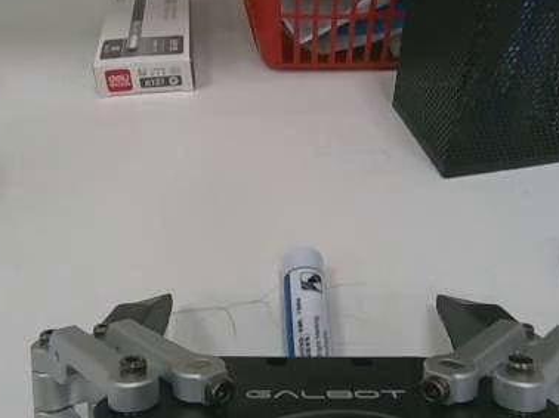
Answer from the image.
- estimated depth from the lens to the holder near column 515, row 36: 0.238 metres
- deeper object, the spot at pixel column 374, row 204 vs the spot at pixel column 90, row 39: the spot at pixel column 90, row 39
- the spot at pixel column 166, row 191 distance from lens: 0.280 metres
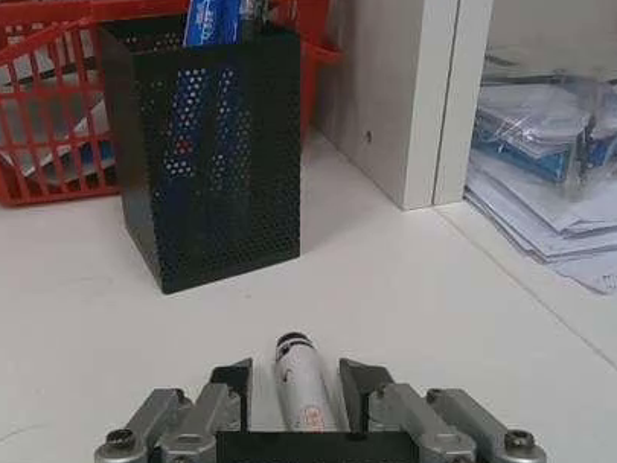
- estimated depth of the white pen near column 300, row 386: 0.204 metres
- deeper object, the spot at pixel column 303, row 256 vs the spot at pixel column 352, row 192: the spot at pixel column 352, row 192
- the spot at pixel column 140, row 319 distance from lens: 0.255 metres
